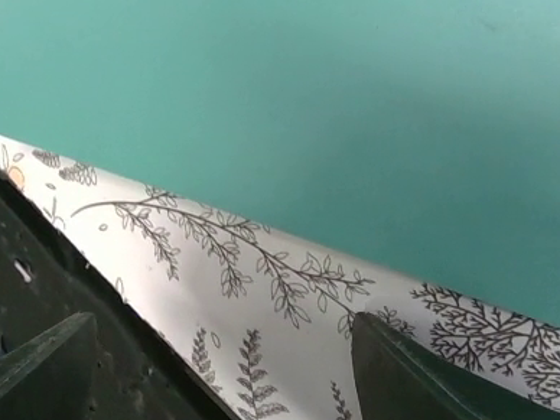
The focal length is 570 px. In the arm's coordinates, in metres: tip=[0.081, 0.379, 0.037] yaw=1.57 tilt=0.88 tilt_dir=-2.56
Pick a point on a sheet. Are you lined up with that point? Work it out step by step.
Sheet: pixel (254, 305)
Where the gripper would land if it went straight down: (268, 307)
Gap right in the picture ≈ -0.005 m
Gap up in the picture ≈ 0.000 m
Picture right, in the arm's axes = (cos(yaw), sin(yaw)) = (cos(1.57), sin(1.57)) = (0.001, 1.000)
Picture up, in the arm's axes = (-sin(yaw), cos(yaw)) = (-1.000, 0.001)
Move = gap right × picture right + gap up × picture up = -0.005 × (0.001, 1.000) + 0.000 × (-1.000, 0.001) = (0.000, -0.005) m
New position = tip + move = (0.081, 0.379) + (0.000, -0.005) = (0.081, 0.374) m
Distance to move = √(0.000² + (-0.005)²) = 0.005 m
Lined up (within 0.02 m)? 0.005 < 0.02, so yes
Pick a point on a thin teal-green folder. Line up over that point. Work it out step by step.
Thin teal-green folder: pixel (438, 90)
Where the gripper would land if it went straight down: (268, 307)
Gap right in the picture ≈ 0.046 m
Gap up in the picture ≈ 0.060 m
Picture right, in the arm's axes = (cos(yaw), sin(yaw)) = (cos(1.57), sin(1.57)) = (0.001, 1.000)
Picture up, in the arm's axes = (-sin(yaw), cos(yaw)) = (-1.000, 0.001)
Move = gap right × picture right + gap up × picture up = 0.046 × (0.001, 1.000) + 0.060 × (-1.000, 0.001) = (-0.060, 0.046) m
New position = tip + move = (0.081, 0.379) + (-0.060, 0.046) = (0.021, 0.425) m
Distance to move = √((-0.060)² + 0.046²) = 0.076 m
Lined up before moving (within 0.02 m)? 0.076 ≥ 0.02, so no
